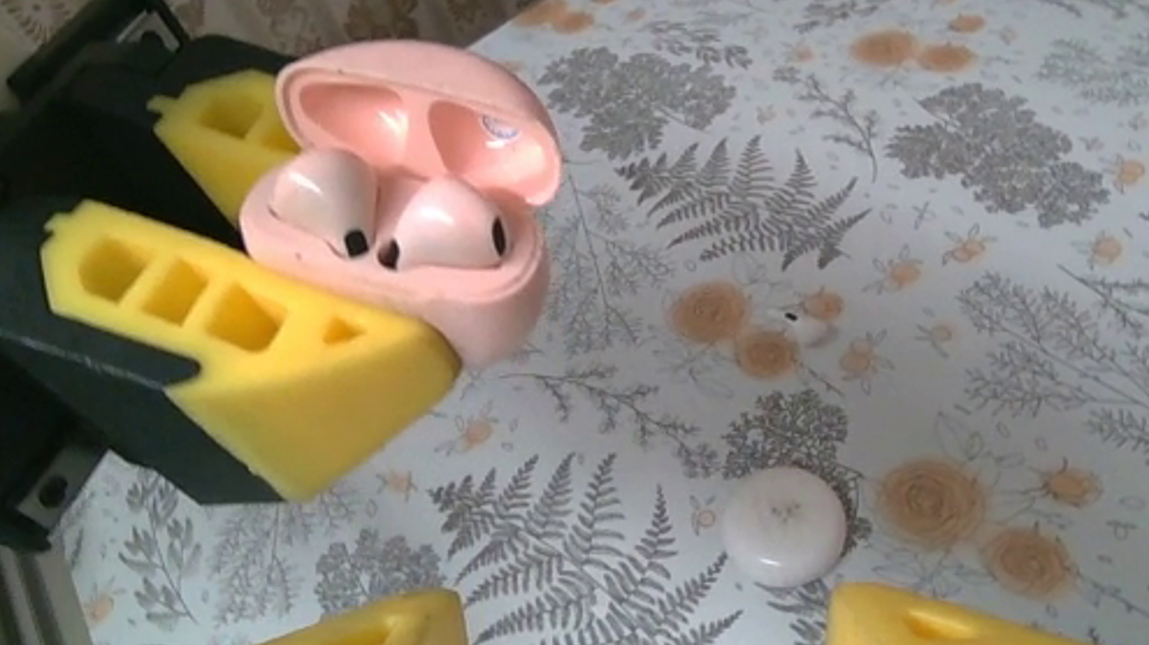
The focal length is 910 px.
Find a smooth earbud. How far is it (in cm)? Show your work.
Position in the image: (328, 186)
Edge pixels: (285, 168), (375, 220)
Apparent size = sqrt((375 - 285)**2 + (220 - 168)**2) = 104 px
True size ~ 1.5 cm
Depth = focal length * true size / apparent size = 910 * 1.5 / 104 = 13.1 cm
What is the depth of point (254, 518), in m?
0.44
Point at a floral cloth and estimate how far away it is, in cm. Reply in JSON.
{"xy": [1059, 182], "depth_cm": 47.0}
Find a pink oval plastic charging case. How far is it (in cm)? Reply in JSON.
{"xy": [425, 110], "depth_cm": 14.1}
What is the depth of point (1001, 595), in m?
0.34
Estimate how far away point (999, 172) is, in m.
0.48
